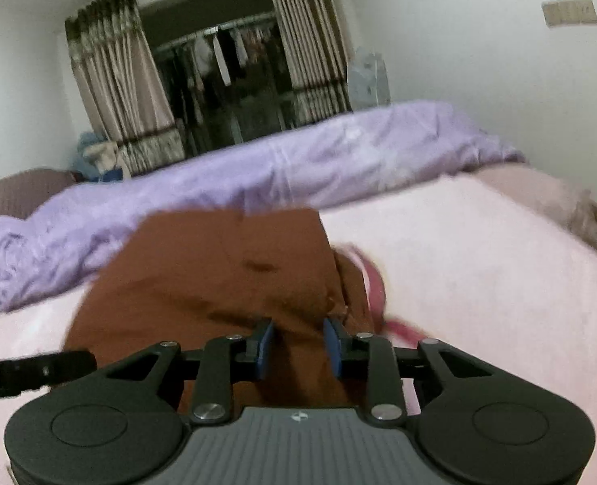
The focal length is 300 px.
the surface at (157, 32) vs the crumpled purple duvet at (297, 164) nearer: The crumpled purple duvet at (297, 164)
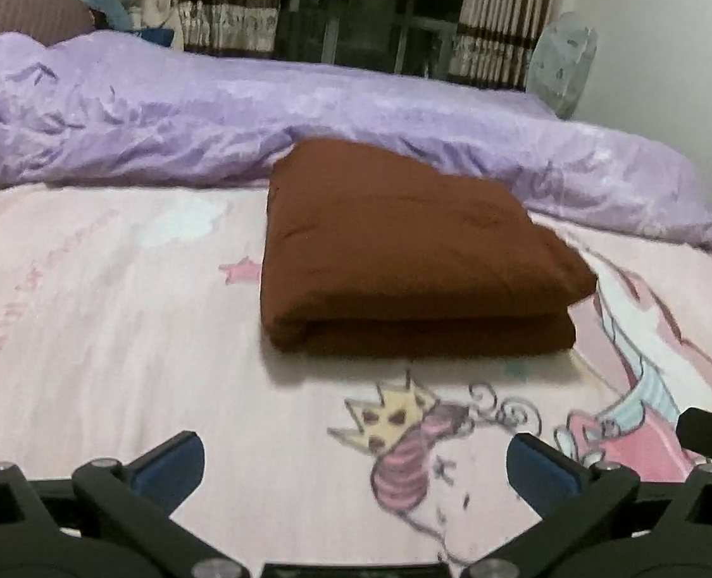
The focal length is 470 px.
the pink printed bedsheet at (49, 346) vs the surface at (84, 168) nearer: The pink printed bedsheet at (49, 346)
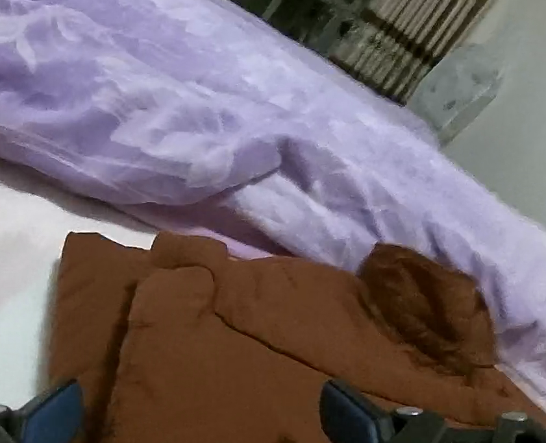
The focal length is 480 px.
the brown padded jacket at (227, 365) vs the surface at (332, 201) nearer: The brown padded jacket at (227, 365)
